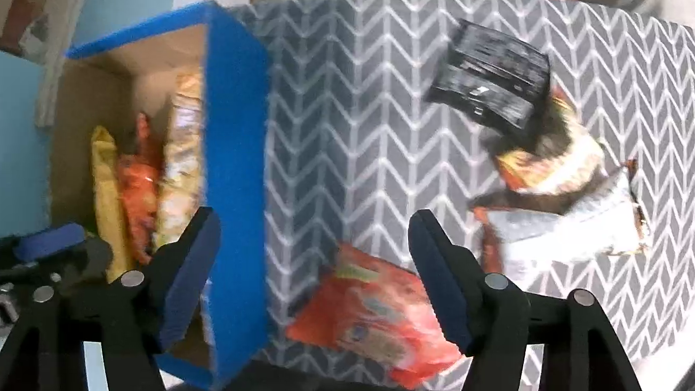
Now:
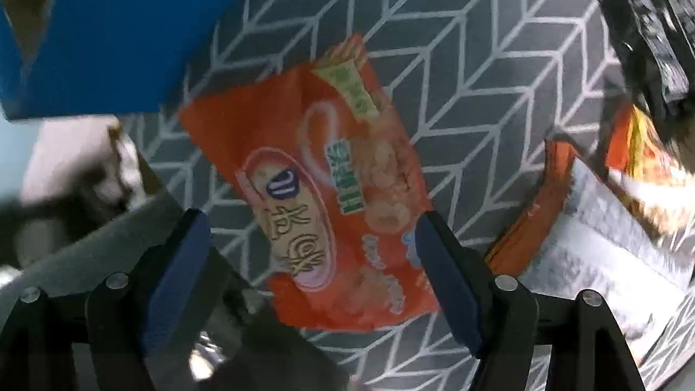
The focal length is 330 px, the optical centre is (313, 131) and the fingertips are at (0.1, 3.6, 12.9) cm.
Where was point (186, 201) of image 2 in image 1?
[318, 370]
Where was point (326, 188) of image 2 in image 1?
[379, 320]
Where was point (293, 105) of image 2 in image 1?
[337, 297]
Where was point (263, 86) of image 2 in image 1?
[318, 296]
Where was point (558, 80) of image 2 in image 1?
[453, 175]
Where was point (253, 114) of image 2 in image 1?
[322, 314]
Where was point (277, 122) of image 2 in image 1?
[335, 309]
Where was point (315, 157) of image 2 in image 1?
[363, 312]
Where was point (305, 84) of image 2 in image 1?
[335, 284]
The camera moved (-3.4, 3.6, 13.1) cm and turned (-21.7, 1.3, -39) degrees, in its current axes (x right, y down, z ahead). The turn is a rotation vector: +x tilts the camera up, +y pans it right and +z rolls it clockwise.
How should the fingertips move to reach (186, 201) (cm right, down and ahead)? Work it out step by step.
In image 1: (318, 370)
Lens distortion: too large to triangulate
Depth ≈ 19.0 cm
Right of the camera ≈ -7.8 cm
Down from the camera ≈ 4.3 cm
Offset = (right, down, depth) - fingertips = (-7.8, 4.3, 19.0) - (0.1, 3.6, 12.9) = (-7.9, 0.7, 6.1) cm
Is that point where the fingertips would close? no
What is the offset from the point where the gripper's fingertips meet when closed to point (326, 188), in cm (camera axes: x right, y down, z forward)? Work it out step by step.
In image 1: (379, 320)
Lens distortion: too large to triangulate
Depth ≈ 14.8 cm
Right of the camera = (x - centre x) × depth / focal length = (326 - 313) × 14.8 / 330 = 0.6 cm
Down from the camera = (y - centre y) × depth / focal length = (188 - 131) × 14.8 / 330 = 2.6 cm
Offset = (right, down, depth) - fingertips = (0.6, 2.6, 14.8) - (0.1, 3.6, 12.9) = (0.5, -1.0, 1.9) cm
Is that point where the fingertips would close? no
